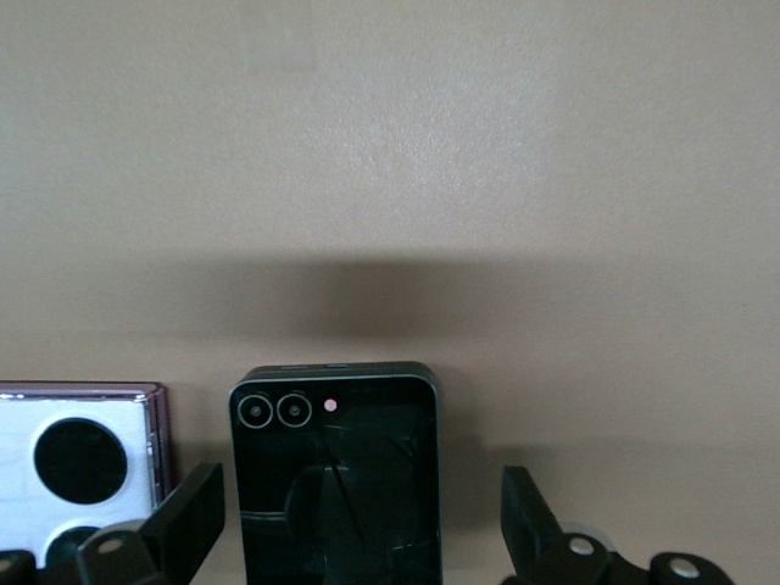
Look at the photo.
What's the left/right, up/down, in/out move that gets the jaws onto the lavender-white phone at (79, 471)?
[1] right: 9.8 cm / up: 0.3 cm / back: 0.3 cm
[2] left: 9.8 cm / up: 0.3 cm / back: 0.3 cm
[2] left: 9.8 cm / up: 0.3 cm / back: 0.3 cm
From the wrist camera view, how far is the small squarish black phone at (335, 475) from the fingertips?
1.2 cm
